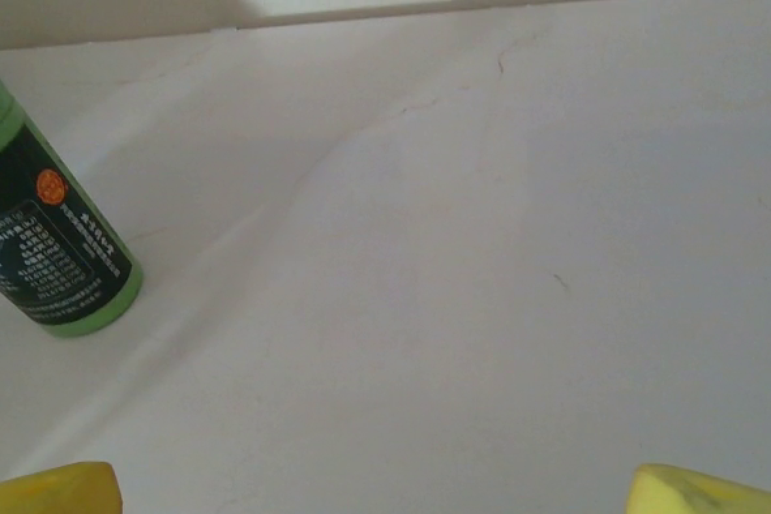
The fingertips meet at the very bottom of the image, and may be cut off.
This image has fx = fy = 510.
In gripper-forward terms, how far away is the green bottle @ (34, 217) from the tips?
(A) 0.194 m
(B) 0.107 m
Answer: (B)
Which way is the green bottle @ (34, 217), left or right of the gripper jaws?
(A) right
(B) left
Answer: (B)
